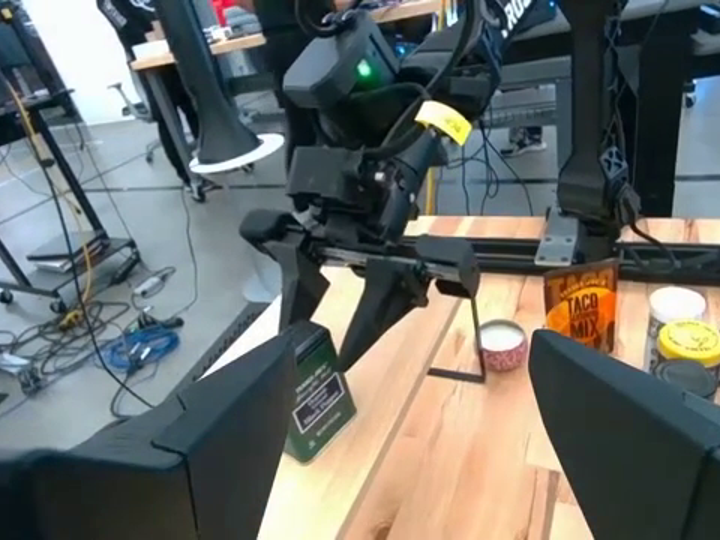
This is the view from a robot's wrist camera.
Q: At what distance from the camera does the spot at pixel (531, 417) appear?
A: 88.7 cm
B: 50.1 cm
C: 157.0 cm
A: B
Q: How far away does the spot at pixel (462, 504) sit from the point where this was shot?
A: 43.9 cm
B: 21.8 cm
C: 10.8 cm
D: 5.4 cm
A: A
Q: Need to know the nearer one: the spot at pixel (110, 257) or the spot at pixel (309, 392).
A: the spot at pixel (309, 392)
B: the spot at pixel (110, 257)
A: A
Q: Is the camera more than 4 cm away from the spot at pixel (198, 491)?
A: No
B: Yes
A: B
Q: From where this photo was taken, how far away is the spot at pixel (401, 270)?
A: 8.1 cm
B: 31.4 cm
C: 15.9 cm
A: B
Q: dist the spot at pixel (126, 84) to the spot at pixel (309, 392)?
A: 1082.1 cm
B: 544.6 cm
C: 2150.3 cm
A: B
Q: What distance is the spot at pixel (126, 84) from the camera at?
A: 301.0 cm
B: 488.2 cm
A: B
Q: Report the point-to-point distance between the spot at pixel (462, 504) and the spot at pixel (401, 270).
A: 40.1 cm
B: 25.7 cm
A: B
